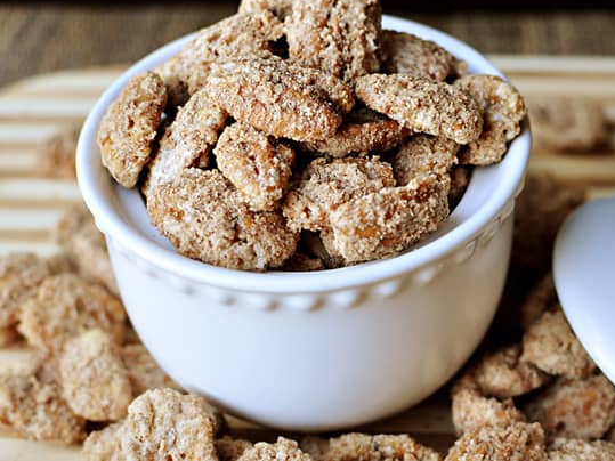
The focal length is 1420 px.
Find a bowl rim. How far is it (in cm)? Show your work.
Location: (291, 278)
Edges: (89, 207), (520, 186)
Apparent span = √((520 - 89)² + (207 - 186)²) = 432 px
Actual span ≈ 10.4 cm
Depth = focal length · actual span / apparent span = 1420 · 10.4 / 432 = 34.2 cm
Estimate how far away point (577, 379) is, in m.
0.388
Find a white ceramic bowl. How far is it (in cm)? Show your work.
Location: (314, 312)
Edges: (122, 298), (499, 294)
Apparent span = √((499 - 122)² + (298 - 294)²) = 377 px
Actual span ≈ 9.4 cm
Depth = focal length · actual span / apparent span = 1420 · 9.4 / 377 = 35.4 cm
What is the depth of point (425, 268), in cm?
34.2
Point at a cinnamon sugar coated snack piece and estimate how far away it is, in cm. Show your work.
Location: (218, 223)
Edges: (151, 192), (290, 256)
Apparent span = √((290 - 151)² + (256 - 192)²) = 153 px
Actual span ≈ 3.7 cm
Depth = focal length · actual span / apparent span = 1420 · 3.7 / 153 = 34.3 cm
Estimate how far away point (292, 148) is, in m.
0.351
